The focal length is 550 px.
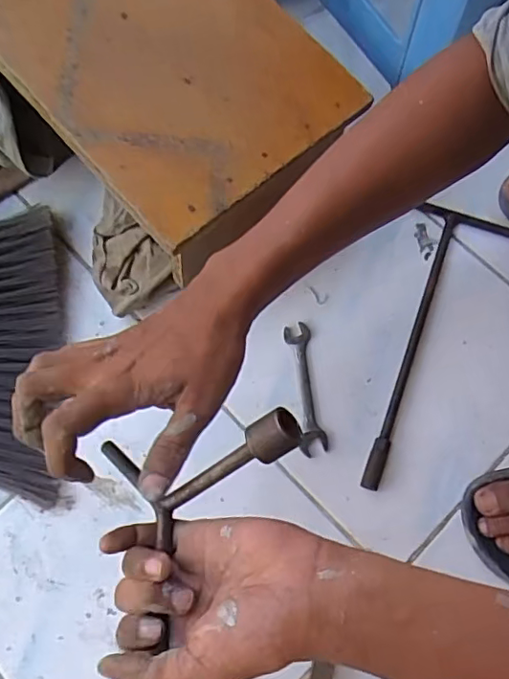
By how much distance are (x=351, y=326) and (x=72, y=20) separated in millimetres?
371

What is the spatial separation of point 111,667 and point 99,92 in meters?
0.41

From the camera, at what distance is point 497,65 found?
1.059 ft

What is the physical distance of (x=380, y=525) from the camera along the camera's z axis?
0.50m

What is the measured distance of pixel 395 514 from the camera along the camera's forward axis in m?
0.50

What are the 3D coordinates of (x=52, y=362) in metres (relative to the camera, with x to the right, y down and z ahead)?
(-0.123, 0.014, 0.338)

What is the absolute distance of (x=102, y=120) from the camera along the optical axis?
0.45m

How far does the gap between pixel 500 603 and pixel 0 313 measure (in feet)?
1.56

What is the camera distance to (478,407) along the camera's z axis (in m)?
0.53

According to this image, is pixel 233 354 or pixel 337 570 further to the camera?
pixel 233 354

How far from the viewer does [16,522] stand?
0.51m

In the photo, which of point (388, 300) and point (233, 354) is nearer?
point (233, 354)

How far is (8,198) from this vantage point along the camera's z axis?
0.60 metres

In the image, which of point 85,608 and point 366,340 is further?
point 366,340

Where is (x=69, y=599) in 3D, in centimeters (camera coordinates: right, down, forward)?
(-16.7, 23.4, 49.4)

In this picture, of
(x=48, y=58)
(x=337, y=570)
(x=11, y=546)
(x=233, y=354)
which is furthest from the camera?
(x=11, y=546)

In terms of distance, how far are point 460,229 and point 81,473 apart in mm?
460

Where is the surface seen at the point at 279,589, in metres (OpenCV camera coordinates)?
(0.013, 0.124, 0.270)

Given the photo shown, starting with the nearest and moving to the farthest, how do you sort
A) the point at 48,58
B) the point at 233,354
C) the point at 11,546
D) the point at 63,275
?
the point at 233,354
the point at 48,58
the point at 11,546
the point at 63,275

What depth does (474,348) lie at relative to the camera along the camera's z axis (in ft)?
1.80

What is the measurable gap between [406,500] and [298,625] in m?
0.27

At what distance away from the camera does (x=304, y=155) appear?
0.47 meters

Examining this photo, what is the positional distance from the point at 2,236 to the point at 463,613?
0.50 meters
